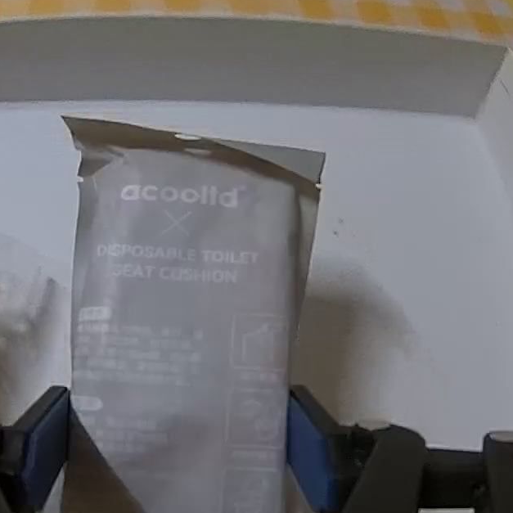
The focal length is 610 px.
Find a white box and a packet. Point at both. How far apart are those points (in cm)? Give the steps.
White box: at (465, 309), depth ≈ 23.5 cm
Packet: at (193, 231), depth ≈ 14.6 cm
Gap in the image plane ≈ 12.0 cm
Depth gap = 23.5 − 14.6 = 8.9 cm
Total distance = √(gap in the image plane² + depth gap²) = √(12.0² + 8.9²) = 14.9 cm
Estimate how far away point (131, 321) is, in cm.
13.9
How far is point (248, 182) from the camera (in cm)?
15.0
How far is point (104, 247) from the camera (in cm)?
14.5
